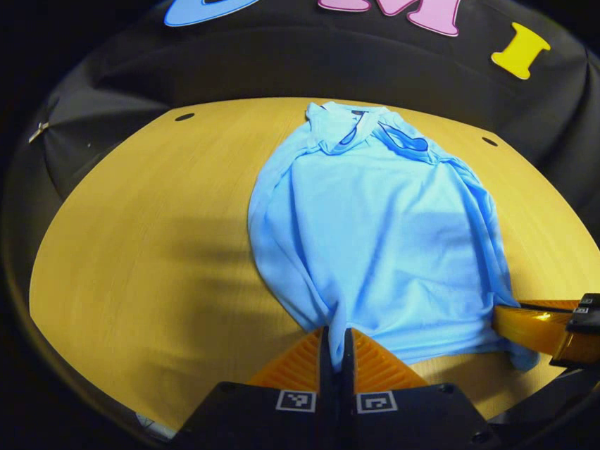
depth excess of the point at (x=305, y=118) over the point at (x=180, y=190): 15.4 centimeters
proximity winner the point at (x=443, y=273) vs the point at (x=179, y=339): the point at (x=179, y=339)
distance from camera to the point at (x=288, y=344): 13.5 centimeters
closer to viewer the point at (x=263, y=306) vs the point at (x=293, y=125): the point at (x=263, y=306)
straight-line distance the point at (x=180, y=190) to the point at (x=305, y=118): 28.7 centimeters
